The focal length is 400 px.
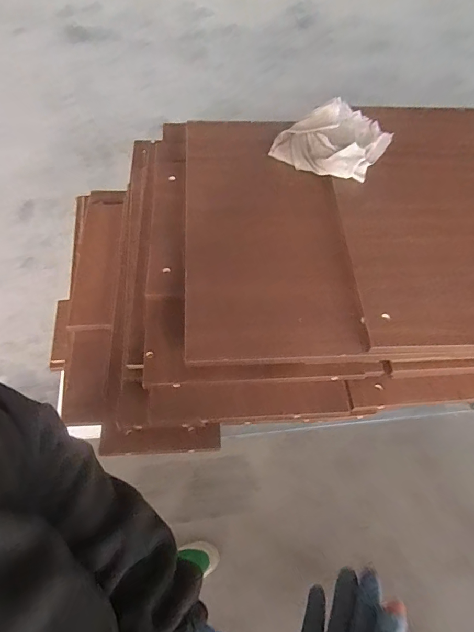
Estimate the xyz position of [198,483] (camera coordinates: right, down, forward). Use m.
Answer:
(-0.134, 0.581, 1.392)

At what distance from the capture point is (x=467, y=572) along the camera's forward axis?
1.30 meters

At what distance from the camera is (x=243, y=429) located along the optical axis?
1.25 metres

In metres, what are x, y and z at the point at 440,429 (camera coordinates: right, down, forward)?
(0.839, 0.470, 1.653)

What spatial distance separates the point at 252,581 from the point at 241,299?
3.318 feet

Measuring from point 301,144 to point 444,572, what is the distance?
4.642 feet

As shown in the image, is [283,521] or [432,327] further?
[283,521]

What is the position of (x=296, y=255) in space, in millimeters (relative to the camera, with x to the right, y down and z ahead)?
(104, -105, 693)

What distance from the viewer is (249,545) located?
4.206 feet

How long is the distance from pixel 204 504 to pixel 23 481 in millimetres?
1180

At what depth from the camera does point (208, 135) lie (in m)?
0.85

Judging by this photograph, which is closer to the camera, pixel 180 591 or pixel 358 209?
pixel 180 591

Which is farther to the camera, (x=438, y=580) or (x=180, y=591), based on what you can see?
(x=438, y=580)

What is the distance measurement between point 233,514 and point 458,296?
1.06 m

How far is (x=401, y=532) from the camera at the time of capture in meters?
1.46

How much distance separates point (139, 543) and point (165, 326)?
355 mm

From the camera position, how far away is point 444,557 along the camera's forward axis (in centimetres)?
136.1

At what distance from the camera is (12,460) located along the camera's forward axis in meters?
0.30

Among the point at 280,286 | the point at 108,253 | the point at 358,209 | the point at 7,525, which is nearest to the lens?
the point at 7,525

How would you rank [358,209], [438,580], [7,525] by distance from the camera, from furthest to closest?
[438,580] > [358,209] > [7,525]

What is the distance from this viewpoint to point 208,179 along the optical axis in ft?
2.56

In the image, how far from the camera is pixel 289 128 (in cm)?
83.5

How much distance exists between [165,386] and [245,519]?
90.4 centimetres
